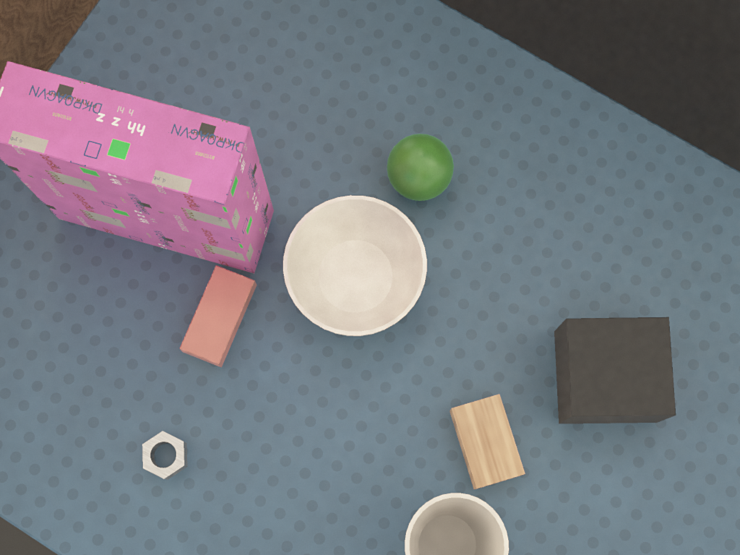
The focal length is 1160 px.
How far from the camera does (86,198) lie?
0.851m

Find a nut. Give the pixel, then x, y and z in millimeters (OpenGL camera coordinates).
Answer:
(150,452), at (-171, -136, -902)

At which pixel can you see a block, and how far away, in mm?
[486, 441], 899 mm

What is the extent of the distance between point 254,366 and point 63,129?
0.869 ft

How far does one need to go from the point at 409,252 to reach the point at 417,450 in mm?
158

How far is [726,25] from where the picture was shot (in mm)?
1141

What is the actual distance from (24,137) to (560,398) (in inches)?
17.68

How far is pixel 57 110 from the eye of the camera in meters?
0.764

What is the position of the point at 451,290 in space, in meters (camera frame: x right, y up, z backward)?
(0.067, -0.011, -0.947)

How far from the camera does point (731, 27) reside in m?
1.138

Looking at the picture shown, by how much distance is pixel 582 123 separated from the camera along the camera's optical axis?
979mm

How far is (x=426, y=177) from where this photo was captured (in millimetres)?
917

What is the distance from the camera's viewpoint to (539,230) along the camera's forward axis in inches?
37.74

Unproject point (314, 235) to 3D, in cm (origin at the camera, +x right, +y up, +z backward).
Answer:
(-4.5, 3.4, -93.7)

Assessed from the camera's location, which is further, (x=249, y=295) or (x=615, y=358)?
(x=249, y=295)

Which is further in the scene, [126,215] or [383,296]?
[383,296]

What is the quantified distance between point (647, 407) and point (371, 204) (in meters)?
0.265

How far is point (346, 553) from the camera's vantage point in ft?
2.959

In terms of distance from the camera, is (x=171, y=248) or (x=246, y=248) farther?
(x=171, y=248)
